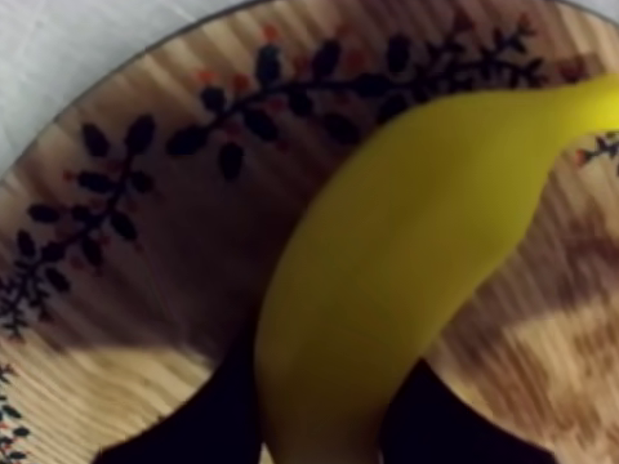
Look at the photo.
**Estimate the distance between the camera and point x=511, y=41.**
It's 0.088 m away.

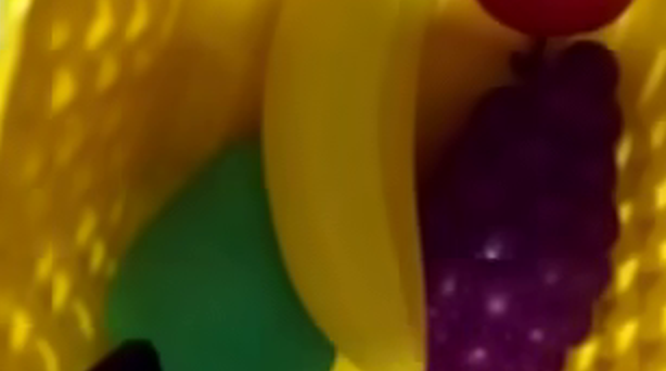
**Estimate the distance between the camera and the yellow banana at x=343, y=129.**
It's 0.175 m away.

